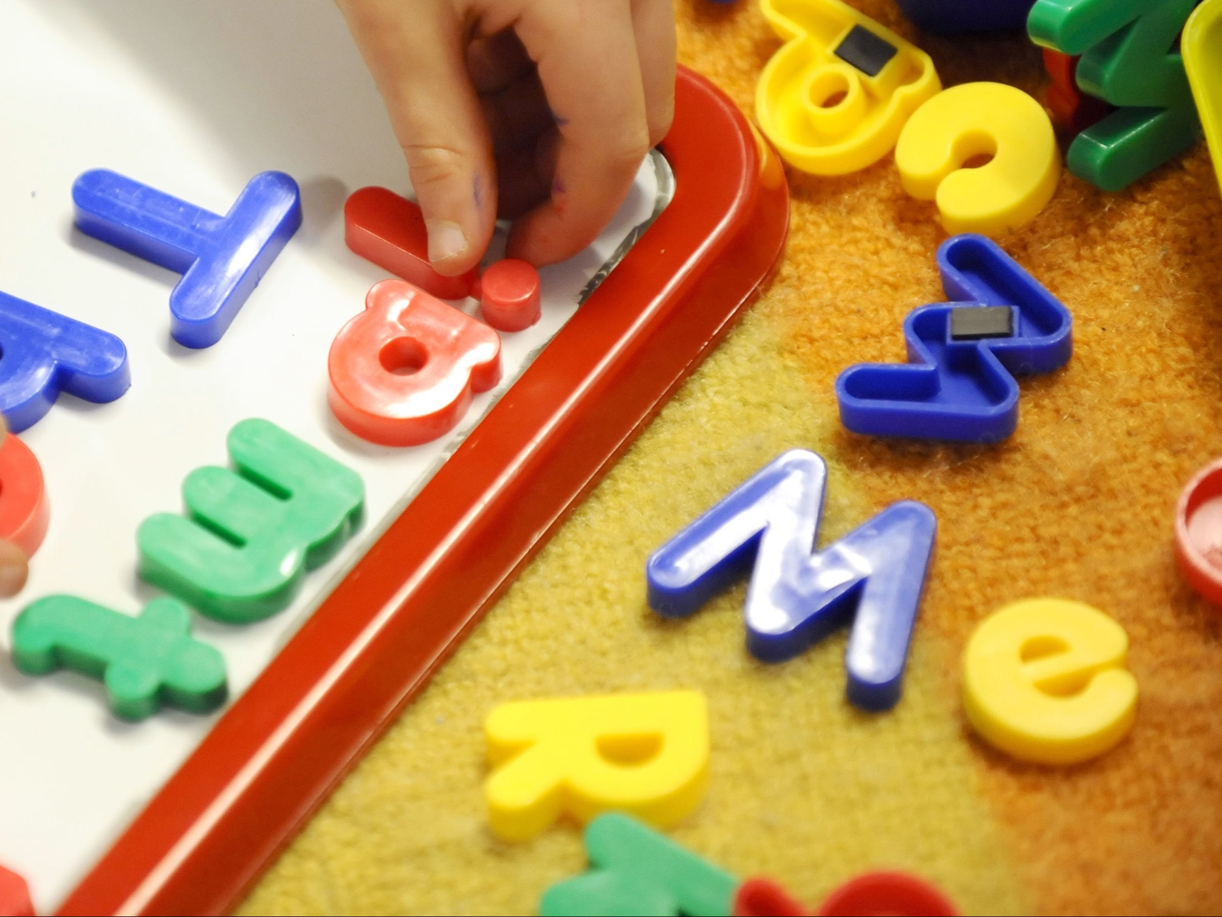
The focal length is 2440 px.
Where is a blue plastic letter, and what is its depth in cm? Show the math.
Location: (803, 576)
Edges: (682, 532), (915, 613)
Span in pixels = √((915 − 682)² + (613 − 532)²) = 247 px
Actual span ≈ 4.0 cm
Distance = focal length × actual span ÷ span in pixels = 2440 × 4.0 ÷ 247 = 39.5 cm
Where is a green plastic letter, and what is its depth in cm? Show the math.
Location: (251, 525)
Edges: (162, 588), (341, 464)
Span in pixels = √((341 − 162)² + (588 − 464)²) = 218 px
Actual span ≈ 3.5 cm
Distance = focal length × actual span ÷ span in pixels = 2440 × 3.5 ÷ 218 = 39.2 cm
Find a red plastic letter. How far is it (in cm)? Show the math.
Location: (408, 366)
Edges: (331, 404), (493, 329)
Span in pixels = √((493 − 331)² + (404 − 329)²) = 179 px
Actual span ≈ 3.0 cm
Distance = focal length × actual span ÷ span in pixels = 2440 × 3.0 ÷ 179 = 40.9 cm
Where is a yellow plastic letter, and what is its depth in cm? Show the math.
Location: (596, 760)
Edges: (489, 777), (706, 745)
Span in pixels = √((706 − 489)² + (777 − 745)²) = 219 px
Actual span ≈ 3.4 cm
Distance = focal length × actual span ÷ span in pixels = 2440 × 3.4 ÷ 219 = 37.9 cm
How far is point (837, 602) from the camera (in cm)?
38.8
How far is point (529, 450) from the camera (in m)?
0.406
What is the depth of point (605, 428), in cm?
41.5
